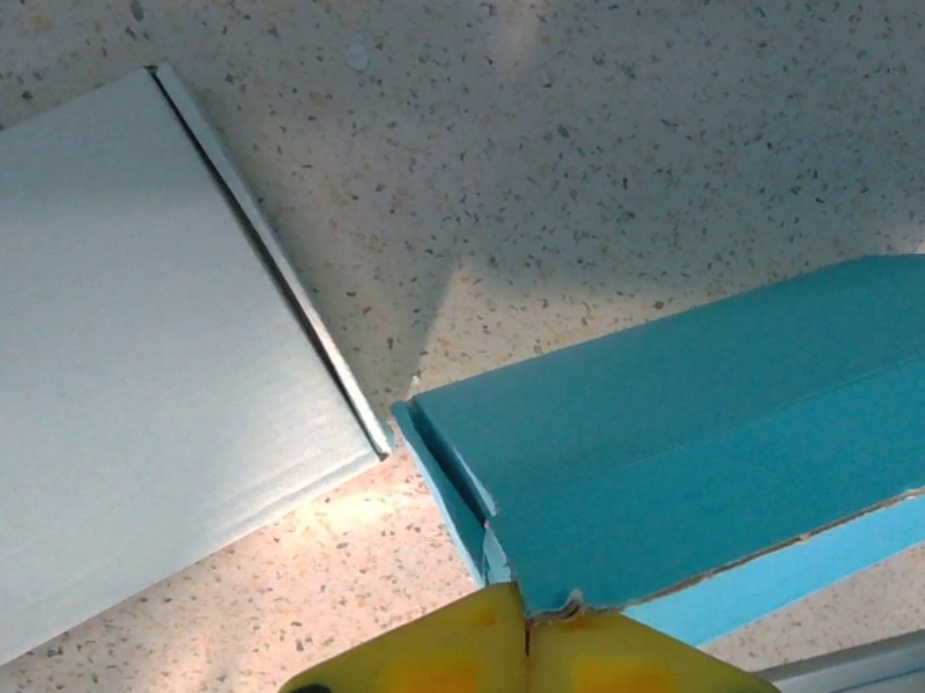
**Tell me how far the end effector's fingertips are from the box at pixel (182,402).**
144 millimetres

